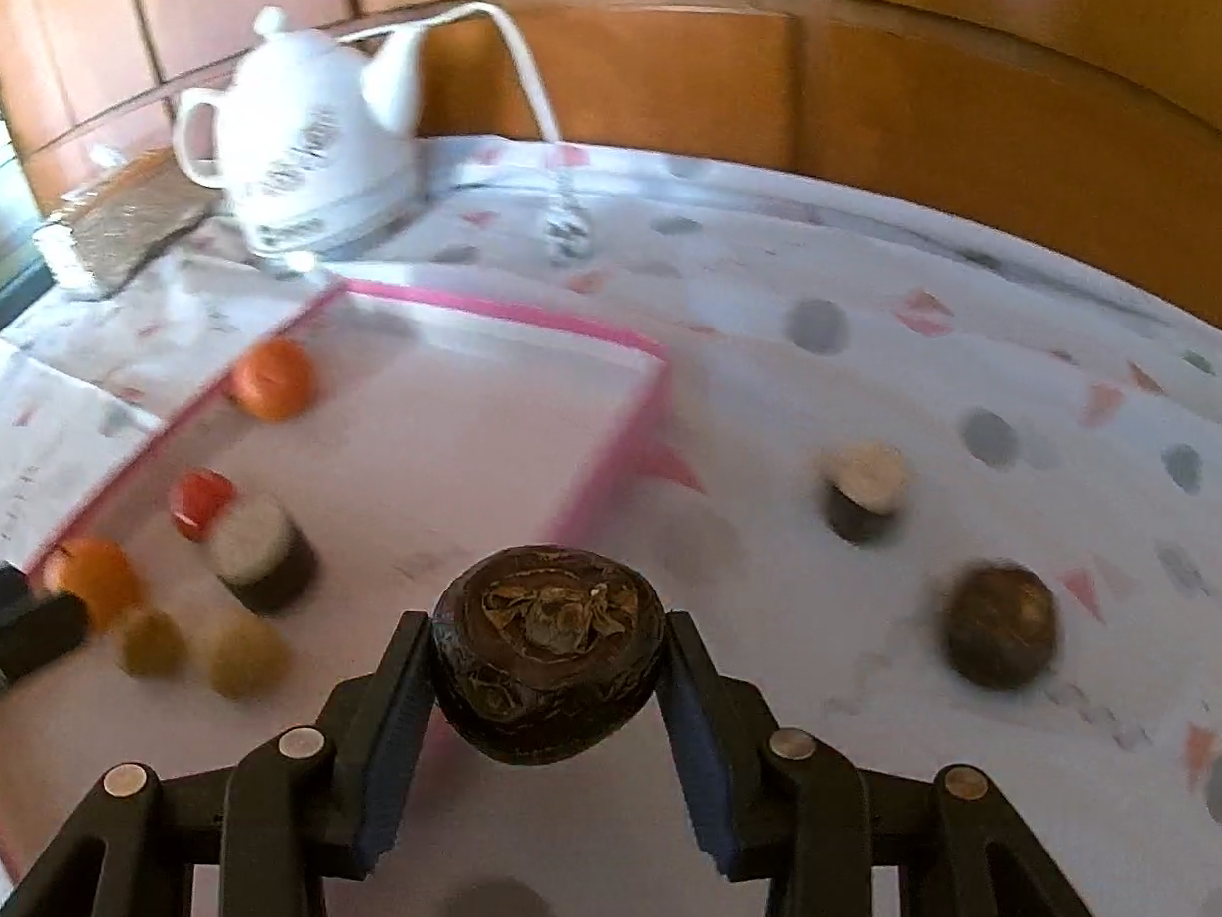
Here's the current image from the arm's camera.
Would a person facing the camera see the dark wrinkled round fruit at (549, 655) to the left of the cut chunk?
Answer:
no
Does dragging the cut chunk leftward take it away from the middle of the image?
Answer:
no
A caption banner slides in from one edge of the photo. From which edge, top or bottom, must it come to cover the dark wrinkled round fruit at (549, 655) before the cut chunk?
Answer:
bottom
For which would a laser rangefinder at the camera measure a shorter light flight time: the cut chunk or the dark wrinkled round fruit at (549, 655)?
Answer:
the dark wrinkled round fruit
